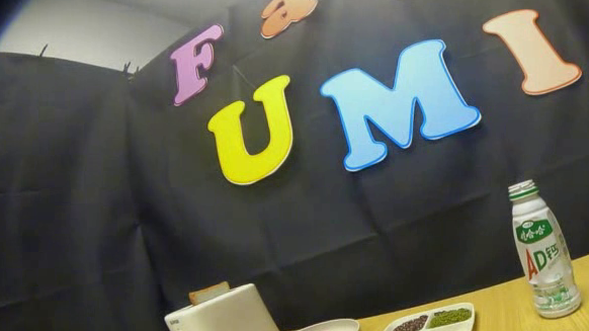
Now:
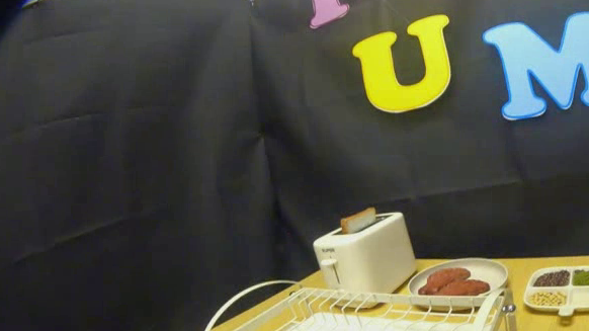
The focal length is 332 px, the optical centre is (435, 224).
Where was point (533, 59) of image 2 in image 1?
[369, 103]
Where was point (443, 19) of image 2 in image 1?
[285, 80]
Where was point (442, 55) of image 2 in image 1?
[284, 117]
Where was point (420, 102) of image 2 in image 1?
[268, 170]
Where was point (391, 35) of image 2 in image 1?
[239, 105]
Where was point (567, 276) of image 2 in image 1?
[424, 321]
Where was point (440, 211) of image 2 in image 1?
[303, 279]
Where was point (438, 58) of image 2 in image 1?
[281, 121]
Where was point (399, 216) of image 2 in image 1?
[250, 286]
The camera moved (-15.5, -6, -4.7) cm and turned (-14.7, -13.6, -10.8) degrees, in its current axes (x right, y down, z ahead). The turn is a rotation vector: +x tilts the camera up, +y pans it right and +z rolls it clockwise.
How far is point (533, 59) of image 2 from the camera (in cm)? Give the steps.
Same point in image 1: (369, 103)
Lens distortion: too large to triangulate
Estimated depth ≈ 68.0 cm
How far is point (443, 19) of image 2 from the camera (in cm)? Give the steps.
Same point in image 1: (285, 80)
Lens distortion: too large to triangulate
Estimated depth ≈ 72.6 cm
